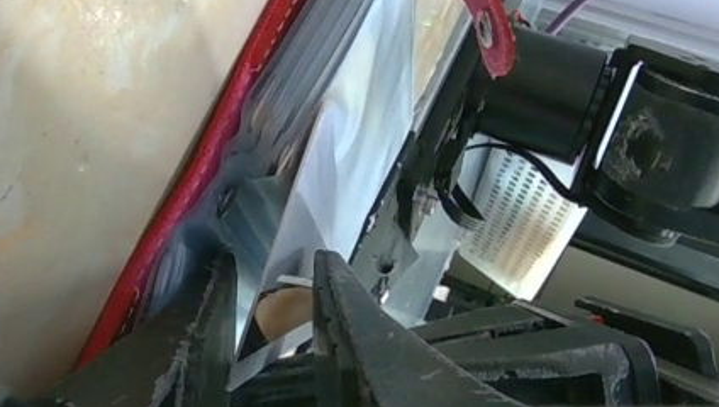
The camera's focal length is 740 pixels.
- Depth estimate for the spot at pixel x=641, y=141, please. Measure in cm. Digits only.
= 35.8
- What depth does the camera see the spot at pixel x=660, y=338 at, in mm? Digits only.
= 155
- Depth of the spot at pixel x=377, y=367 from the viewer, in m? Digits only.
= 0.088
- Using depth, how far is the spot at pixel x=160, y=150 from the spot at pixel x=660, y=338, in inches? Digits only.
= 4.2
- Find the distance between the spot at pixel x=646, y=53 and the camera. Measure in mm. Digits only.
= 362
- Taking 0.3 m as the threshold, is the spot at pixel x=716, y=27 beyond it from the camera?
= yep
